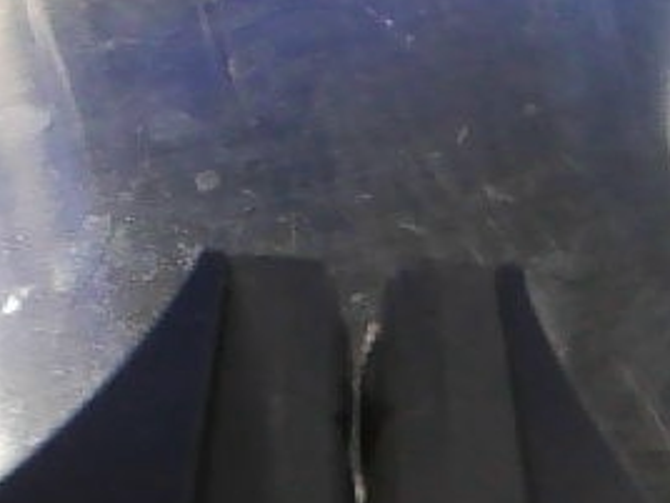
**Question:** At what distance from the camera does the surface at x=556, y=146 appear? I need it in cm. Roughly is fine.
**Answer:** 32 centimeters

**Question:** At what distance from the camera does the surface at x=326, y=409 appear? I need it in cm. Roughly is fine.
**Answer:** 10 centimeters

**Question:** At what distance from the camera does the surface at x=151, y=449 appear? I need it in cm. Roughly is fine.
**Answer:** 9 centimeters

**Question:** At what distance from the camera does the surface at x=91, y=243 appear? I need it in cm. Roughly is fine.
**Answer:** 32 centimeters

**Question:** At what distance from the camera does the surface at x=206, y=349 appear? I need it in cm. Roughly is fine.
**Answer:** 10 centimeters

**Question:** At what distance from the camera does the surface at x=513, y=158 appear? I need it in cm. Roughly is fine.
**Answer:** 32 centimeters

